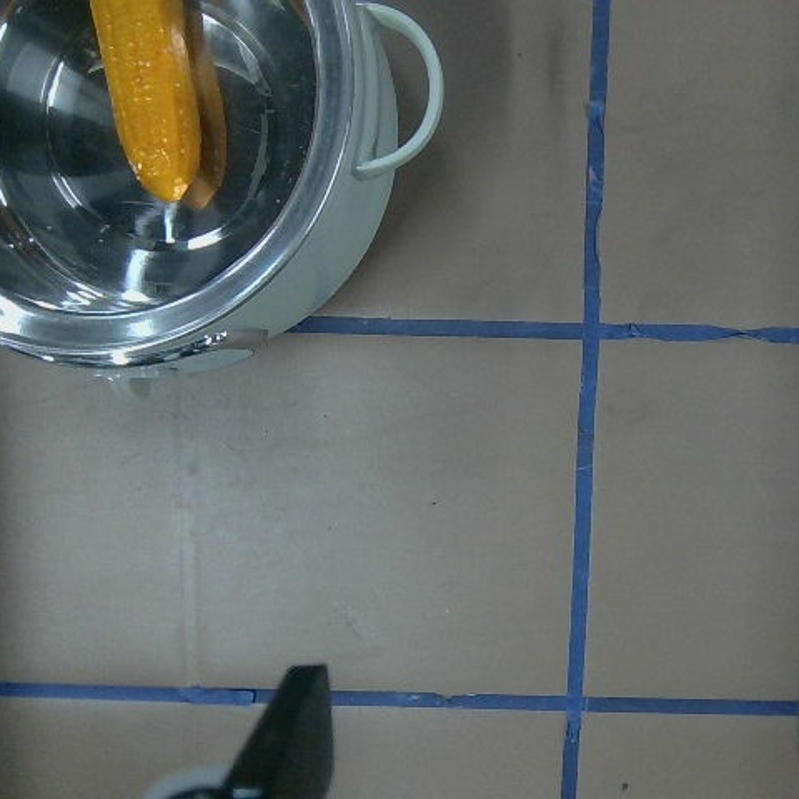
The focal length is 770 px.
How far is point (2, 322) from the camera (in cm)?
33.6
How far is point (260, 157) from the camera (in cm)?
41.9
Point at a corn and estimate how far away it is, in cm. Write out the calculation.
Position in the image: (138, 32)
Edge pixels: (113, 103), (193, 92)
Size in pixels = √((193 − 113)² + (103 − 92)²) = 81 px
Actual size ≈ 3.8 cm
Distance = focal length × actual size / size in pixels = 770 × 3.8 / 81 = 36.1 cm
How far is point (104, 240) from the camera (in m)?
0.416
